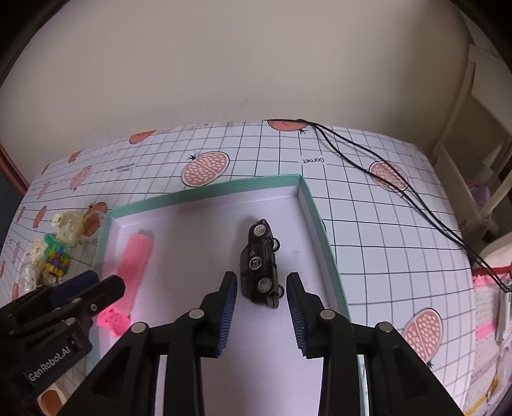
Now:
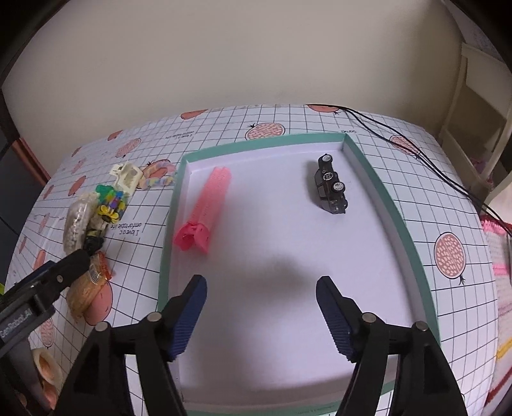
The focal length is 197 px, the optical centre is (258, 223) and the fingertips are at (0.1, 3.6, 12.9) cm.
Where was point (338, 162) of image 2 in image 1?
[287, 217]
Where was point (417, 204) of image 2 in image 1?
[390, 275]
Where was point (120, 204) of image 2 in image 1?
[63, 260]
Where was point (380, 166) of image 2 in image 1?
[348, 217]
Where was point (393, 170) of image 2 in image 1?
[366, 221]
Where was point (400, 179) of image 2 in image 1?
[373, 237]
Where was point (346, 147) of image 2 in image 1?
[301, 192]
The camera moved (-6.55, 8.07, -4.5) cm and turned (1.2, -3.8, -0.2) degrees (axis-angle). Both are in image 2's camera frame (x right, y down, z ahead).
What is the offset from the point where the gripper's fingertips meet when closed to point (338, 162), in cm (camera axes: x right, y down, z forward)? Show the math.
In image 1: (287, 217)
Lens distortion: too large to triangulate
Depth by eye ≈ 24.1 cm
Right of the camera ≈ 10.7 cm
Down from the camera ≈ -8.3 cm
Offset = (right, down, depth) − fingertips = (10.7, -8.3, 24.1) − (0.1, 3.6, 12.9) = (10.6, -11.9, 11.2) cm
Between the fingers? no
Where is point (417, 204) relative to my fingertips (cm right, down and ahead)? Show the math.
In image 1: (390, 275)
Lens distortion: too large to triangulate
Depth by eye ≈ 19.6 cm
Right of the camera ≈ 20.8 cm
Down from the camera ≈ -2.6 cm
Offset = (right, down, depth) − fingertips = (20.8, -2.6, 19.6) − (0.1, 3.6, 12.9) = (20.7, -6.2, 6.7) cm
Between the fingers? no
